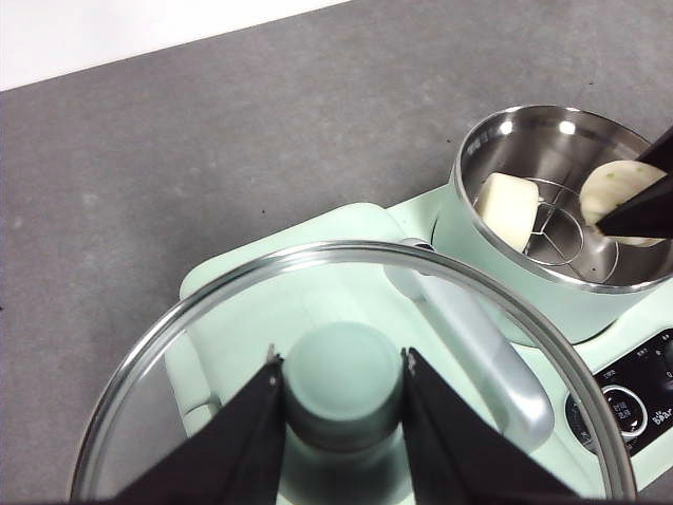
Of the two, the spot at <43, 189> and the steamer located at <505, 267>, the farther is the spot at <43, 189>.
The spot at <144, 446> lies at roughly 34.3 cm from the camera.
In camera coordinates, the spot at <222, 477> has a depth of 7.2 cm.
The segment joining the spot at <1, 73> and the steamer located at <505, 267> has a length of 56.2 cm.
